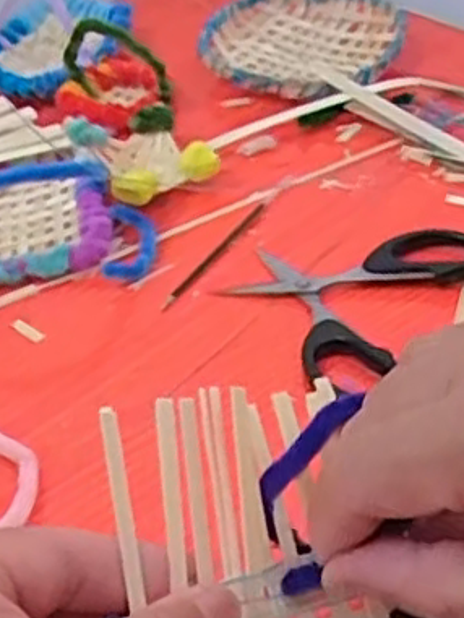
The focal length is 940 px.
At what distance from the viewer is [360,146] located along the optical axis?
469 millimetres

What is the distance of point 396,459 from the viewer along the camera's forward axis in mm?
202

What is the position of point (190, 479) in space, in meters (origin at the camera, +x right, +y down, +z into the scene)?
(-0.010, 0.042, 0.229)

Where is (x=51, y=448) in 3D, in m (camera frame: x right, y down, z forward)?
(-0.065, 0.051, 0.341)

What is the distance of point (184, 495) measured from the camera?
0.228 metres

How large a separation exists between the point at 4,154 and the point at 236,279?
139 mm

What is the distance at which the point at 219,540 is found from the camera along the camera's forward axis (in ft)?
0.761

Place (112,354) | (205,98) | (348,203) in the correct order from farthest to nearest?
(205,98) > (348,203) > (112,354)

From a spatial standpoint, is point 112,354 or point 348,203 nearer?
point 112,354

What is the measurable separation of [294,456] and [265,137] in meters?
0.262

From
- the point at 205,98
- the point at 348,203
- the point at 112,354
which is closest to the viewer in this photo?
the point at 112,354

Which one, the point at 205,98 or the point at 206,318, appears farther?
the point at 205,98

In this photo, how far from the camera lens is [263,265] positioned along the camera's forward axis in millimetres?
407

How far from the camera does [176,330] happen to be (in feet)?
1.266

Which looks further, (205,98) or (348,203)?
(205,98)

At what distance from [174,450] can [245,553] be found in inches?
1.36

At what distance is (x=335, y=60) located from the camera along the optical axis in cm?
54.9

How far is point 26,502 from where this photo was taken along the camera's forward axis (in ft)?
1.056

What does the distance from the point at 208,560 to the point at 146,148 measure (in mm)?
286

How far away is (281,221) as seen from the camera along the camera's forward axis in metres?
0.430

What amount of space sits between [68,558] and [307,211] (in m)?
0.265

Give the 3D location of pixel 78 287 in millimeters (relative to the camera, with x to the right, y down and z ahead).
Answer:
(-65, -8, 410)

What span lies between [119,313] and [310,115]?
0.508ft
